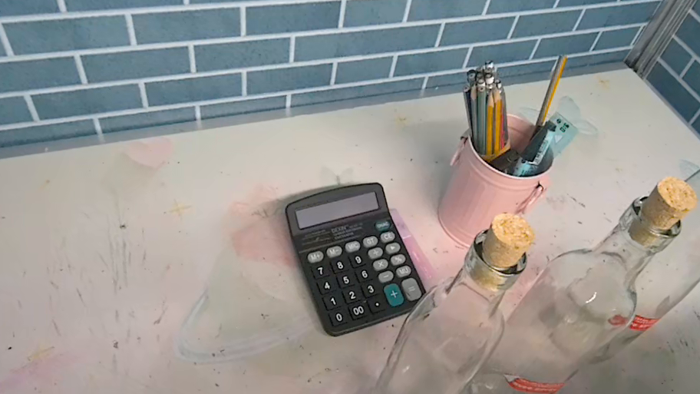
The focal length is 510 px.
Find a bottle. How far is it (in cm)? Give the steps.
Position in the image: (448, 339)
Opposite edges: (415, 308), (484, 360)
Apparent size = √((484 − 415)² + (360 − 308)²) = 86 px
True size ≈ 5.3 cm
Depth = focal length × true size / apparent size = 510 × 5.3 / 86 = 31.4 cm
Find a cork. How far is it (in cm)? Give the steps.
Position in the image: (510, 236)
Opposite edges: (490, 264), (522, 216)
Apparent size = √((522 − 490)² + (264 − 216)²) = 58 px
True size ≈ 2.8 cm
Depth = focal length × true size / apparent size = 510 × 2.8 / 58 = 24.6 cm
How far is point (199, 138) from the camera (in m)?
0.648
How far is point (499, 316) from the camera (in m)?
0.312
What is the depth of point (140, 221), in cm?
56.6
